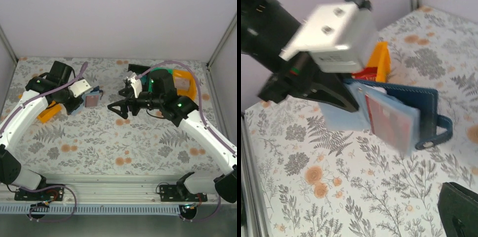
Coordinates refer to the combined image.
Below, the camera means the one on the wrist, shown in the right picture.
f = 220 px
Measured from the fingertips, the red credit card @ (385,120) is 14.1 cm away.
